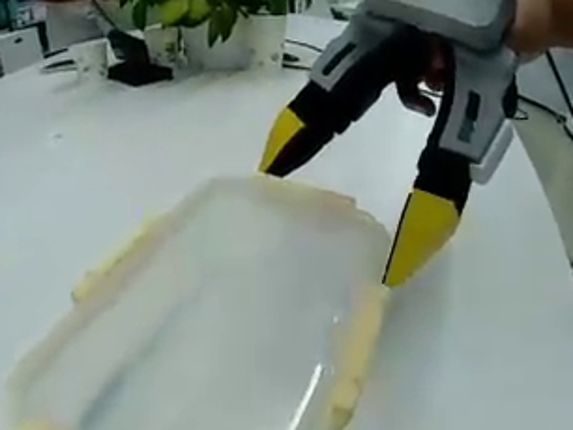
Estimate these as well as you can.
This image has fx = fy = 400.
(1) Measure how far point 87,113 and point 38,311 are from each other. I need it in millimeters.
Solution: 387 mm
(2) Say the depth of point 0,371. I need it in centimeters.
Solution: 17 cm
